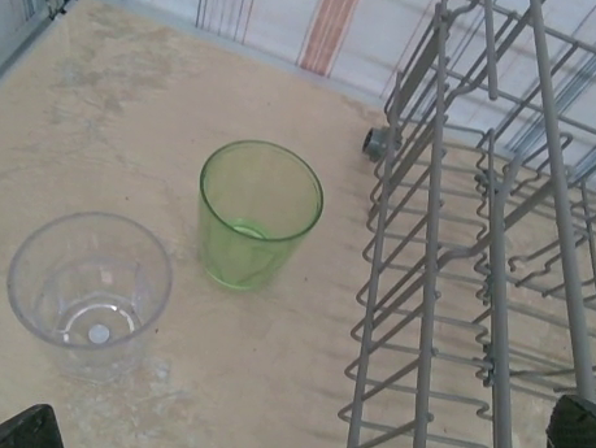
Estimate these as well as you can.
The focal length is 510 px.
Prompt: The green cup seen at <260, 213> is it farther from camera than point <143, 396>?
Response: Yes

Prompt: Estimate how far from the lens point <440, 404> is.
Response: 38 centimetres

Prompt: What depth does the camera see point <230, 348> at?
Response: 36 centimetres

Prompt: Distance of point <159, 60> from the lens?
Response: 51 centimetres

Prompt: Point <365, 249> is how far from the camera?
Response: 44 centimetres

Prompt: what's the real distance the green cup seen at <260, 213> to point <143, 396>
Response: 17 centimetres

